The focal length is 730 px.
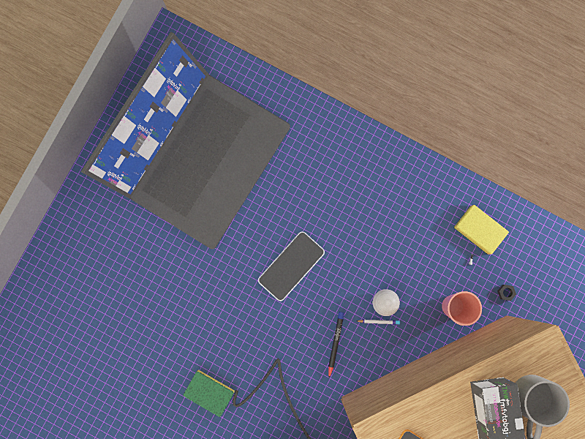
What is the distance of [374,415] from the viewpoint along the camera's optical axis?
1276 millimetres

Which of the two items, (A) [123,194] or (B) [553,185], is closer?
(A) [123,194]

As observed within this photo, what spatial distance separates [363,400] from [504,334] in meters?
0.300

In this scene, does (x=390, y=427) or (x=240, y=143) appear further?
(x=240, y=143)

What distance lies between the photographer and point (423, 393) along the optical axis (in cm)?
127.9

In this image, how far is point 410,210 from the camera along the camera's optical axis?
5.245 ft

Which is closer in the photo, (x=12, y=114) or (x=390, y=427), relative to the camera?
(x=390, y=427)

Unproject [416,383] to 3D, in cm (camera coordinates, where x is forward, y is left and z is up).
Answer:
(136.0, -23.0, -30.3)

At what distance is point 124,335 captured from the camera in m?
1.577

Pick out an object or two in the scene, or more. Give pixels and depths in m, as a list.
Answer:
- mug (542,403): 1.274 m
- pencil (379,321): 1.574 m

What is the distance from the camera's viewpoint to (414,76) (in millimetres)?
2527

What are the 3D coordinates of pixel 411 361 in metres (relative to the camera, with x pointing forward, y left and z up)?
(1.575, -0.255, -0.304)

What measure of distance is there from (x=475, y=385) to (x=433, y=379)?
0.098 meters

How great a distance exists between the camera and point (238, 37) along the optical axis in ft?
8.320

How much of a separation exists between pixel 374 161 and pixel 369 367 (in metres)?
0.447

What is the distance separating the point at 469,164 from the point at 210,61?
1192 millimetres

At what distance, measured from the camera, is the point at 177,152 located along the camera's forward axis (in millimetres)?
1594

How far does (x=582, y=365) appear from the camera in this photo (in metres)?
1.575
